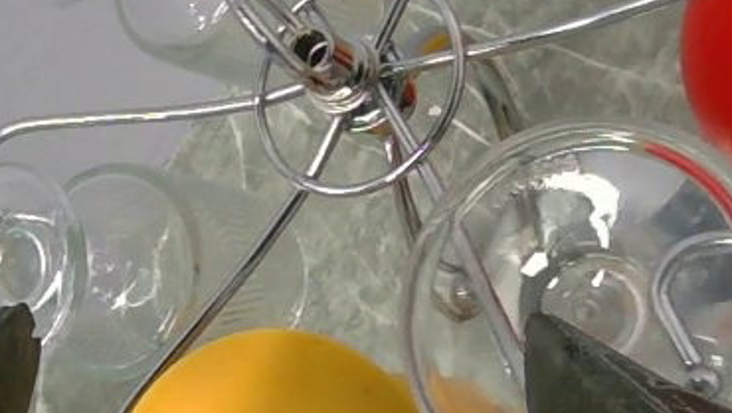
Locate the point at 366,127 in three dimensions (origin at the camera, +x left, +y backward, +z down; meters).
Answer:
(0.000, -0.210, -0.019)

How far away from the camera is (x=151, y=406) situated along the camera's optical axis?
18.1 centimetres

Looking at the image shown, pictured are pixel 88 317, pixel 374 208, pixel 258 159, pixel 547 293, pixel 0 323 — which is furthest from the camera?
pixel 258 159

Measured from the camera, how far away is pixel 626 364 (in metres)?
0.116

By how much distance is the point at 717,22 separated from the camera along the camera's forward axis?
23.7 centimetres

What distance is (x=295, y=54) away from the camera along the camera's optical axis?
195 mm

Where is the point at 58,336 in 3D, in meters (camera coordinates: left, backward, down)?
(0.079, -0.213, 0.033)

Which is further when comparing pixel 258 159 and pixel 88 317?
pixel 258 159

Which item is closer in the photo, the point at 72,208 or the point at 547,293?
the point at 547,293

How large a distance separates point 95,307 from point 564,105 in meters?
0.368

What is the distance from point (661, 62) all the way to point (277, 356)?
392 mm

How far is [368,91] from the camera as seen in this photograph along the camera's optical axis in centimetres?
20.1

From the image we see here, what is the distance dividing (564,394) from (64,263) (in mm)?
140

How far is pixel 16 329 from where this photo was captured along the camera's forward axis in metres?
0.138

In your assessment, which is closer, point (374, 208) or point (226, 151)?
point (374, 208)

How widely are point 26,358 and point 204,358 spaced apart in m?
0.045

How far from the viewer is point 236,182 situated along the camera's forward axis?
618 mm

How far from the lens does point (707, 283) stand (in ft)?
0.523

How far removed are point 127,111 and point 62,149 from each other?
0.053 m

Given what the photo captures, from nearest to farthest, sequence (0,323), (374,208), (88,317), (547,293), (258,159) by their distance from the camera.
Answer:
(0,323) → (547,293) → (88,317) → (374,208) → (258,159)

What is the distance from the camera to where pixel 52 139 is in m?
0.579

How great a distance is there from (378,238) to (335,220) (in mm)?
35

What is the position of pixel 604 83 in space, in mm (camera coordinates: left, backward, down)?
(-139, -514, -72)
